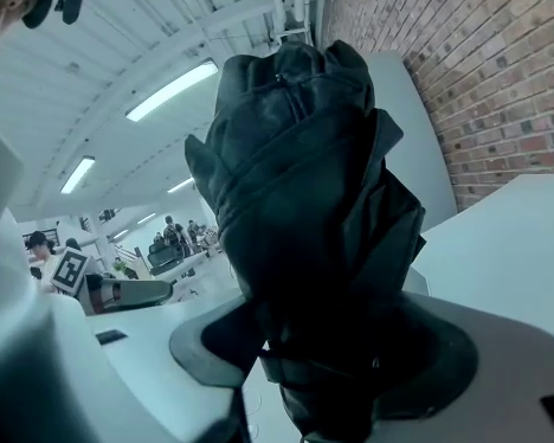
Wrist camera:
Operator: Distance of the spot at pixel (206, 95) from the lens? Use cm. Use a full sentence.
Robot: The z-distance from the camera to the spot at pixel (206, 95) is 262.0 cm.
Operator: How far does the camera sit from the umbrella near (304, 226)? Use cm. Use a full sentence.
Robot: The range from the camera to the umbrella near (304, 226) is 7.2 cm.
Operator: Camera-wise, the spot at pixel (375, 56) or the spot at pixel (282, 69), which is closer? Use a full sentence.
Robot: Comparing the spot at pixel (375, 56) with the spot at pixel (282, 69), the nearer to the camera is the spot at pixel (282, 69).
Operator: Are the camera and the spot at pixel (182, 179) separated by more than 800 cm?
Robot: No.
